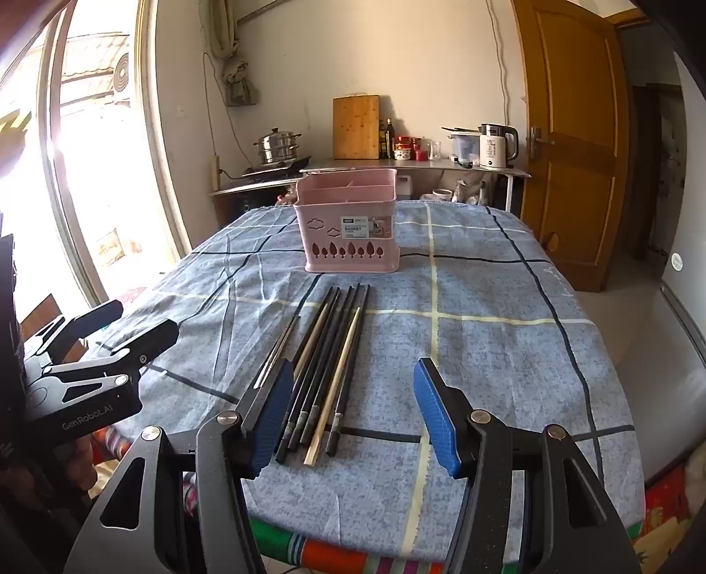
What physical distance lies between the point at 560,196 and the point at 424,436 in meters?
1.62

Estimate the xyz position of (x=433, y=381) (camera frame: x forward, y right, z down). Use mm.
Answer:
(99, 32, 33)

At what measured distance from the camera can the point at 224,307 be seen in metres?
0.37

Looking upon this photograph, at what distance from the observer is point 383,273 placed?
40.4cm

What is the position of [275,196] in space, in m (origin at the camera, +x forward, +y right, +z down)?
(1.598, -0.482, -0.632)

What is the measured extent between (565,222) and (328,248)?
1568mm

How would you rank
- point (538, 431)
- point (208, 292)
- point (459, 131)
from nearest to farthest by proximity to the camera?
point (538, 431) → point (208, 292) → point (459, 131)

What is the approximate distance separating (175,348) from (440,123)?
178.4 cm

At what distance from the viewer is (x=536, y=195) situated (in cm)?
117.5

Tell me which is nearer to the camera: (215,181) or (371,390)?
(371,390)

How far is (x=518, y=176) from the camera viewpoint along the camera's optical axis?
105.5 cm

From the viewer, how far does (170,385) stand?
248 mm

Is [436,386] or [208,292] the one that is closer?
[436,386]

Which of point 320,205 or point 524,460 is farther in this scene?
point 320,205

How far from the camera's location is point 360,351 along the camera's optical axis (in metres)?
0.28

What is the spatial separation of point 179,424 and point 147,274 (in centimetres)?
287.7

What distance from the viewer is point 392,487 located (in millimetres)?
158

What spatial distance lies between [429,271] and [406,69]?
1.65m

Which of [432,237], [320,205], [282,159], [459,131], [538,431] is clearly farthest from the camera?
[282,159]

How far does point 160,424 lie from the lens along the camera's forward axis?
0.671ft

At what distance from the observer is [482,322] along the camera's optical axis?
11.33 inches

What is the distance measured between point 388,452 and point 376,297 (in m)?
0.21

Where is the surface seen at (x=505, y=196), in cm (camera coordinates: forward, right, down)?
(134.3, 91.0, -59.2)
